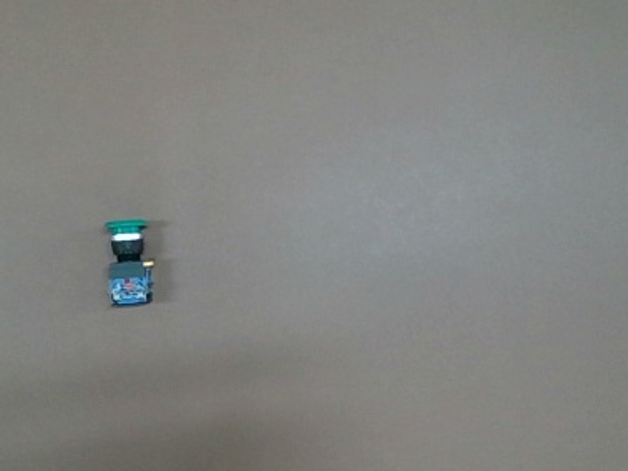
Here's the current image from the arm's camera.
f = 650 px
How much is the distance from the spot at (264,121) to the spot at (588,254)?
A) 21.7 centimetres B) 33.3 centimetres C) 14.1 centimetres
B
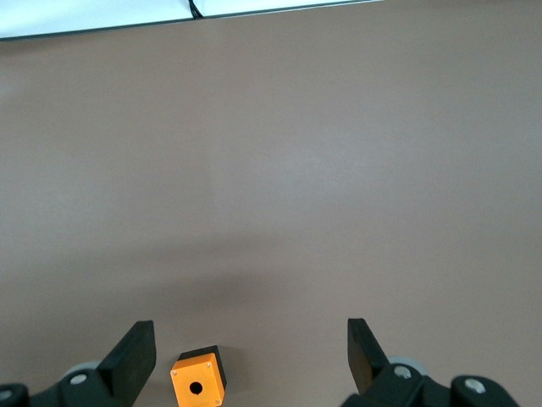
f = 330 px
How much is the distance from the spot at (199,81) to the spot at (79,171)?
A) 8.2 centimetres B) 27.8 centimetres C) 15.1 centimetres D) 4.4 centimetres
B
